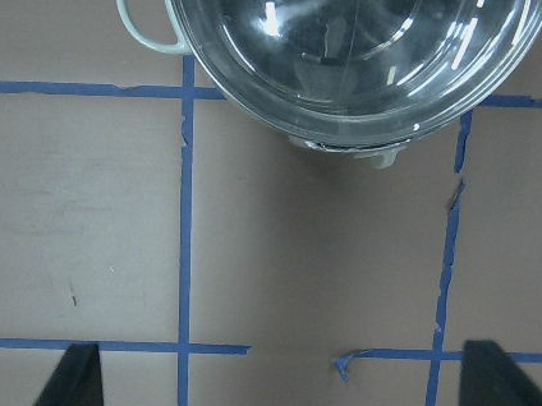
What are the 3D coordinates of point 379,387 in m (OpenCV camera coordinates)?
(0.103, 0.177, 0.577)

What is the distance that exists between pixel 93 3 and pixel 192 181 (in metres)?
0.170

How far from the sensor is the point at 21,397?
56.2 cm

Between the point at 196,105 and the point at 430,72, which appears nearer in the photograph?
the point at 430,72

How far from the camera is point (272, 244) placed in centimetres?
54.1

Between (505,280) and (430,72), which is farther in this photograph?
(505,280)

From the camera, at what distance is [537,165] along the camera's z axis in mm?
538

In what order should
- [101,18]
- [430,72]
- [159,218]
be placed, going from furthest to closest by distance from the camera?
1. [159,218]
2. [101,18]
3. [430,72]

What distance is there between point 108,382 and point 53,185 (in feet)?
0.643

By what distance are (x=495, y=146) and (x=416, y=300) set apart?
0.155 m

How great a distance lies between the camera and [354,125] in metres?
0.392

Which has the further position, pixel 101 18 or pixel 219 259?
pixel 219 259

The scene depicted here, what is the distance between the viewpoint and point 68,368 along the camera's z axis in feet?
0.416

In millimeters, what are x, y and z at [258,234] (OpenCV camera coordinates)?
(-11, 28, 539)

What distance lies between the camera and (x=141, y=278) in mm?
543

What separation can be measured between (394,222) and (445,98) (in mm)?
170

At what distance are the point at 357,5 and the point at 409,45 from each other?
49mm

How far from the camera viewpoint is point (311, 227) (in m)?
0.540

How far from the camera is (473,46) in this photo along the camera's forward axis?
410mm

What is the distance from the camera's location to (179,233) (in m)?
0.535

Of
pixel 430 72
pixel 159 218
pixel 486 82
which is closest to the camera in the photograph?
pixel 486 82

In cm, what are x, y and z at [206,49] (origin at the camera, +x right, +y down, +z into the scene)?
(-4.0, -9.6, 37.2)

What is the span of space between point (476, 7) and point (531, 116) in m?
0.151
